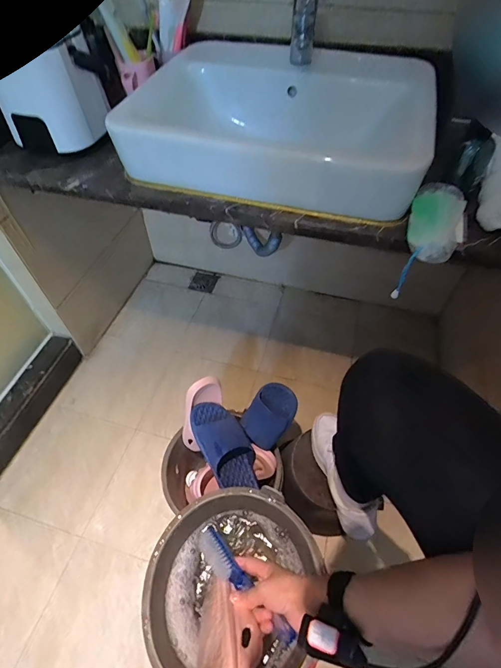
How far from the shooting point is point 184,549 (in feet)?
2.068

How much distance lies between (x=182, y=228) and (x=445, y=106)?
0.955m

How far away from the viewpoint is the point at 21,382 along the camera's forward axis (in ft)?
3.422

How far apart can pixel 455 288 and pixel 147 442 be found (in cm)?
88.2

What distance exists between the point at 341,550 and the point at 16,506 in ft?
2.738

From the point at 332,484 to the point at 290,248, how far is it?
83.1 cm

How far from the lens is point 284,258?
1336 millimetres

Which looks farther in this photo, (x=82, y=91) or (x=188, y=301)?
(x=188, y=301)

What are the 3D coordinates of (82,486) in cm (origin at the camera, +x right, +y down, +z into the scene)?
(-45.8, 41.5, 97.3)

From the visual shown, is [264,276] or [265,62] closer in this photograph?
[265,62]

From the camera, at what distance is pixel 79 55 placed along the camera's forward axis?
63.9cm

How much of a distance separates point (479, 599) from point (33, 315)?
1.180 metres

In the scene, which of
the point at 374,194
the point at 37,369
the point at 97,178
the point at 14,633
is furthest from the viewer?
the point at 37,369

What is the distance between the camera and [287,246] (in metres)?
1.294

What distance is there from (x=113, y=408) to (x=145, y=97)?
0.829m

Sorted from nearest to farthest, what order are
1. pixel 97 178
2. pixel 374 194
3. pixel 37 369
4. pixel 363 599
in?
pixel 363 599, pixel 374 194, pixel 97 178, pixel 37 369

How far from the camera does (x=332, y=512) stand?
79.8 cm

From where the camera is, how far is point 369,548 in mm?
864

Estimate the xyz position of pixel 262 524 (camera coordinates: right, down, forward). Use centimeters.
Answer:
(2.2, 34.6, 65.0)

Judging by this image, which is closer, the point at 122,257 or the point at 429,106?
the point at 429,106

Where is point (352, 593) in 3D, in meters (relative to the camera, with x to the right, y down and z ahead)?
(0.115, 0.294, 0.405)

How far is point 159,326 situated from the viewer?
126.7 centimetres

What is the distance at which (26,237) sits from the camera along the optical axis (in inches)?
34.48
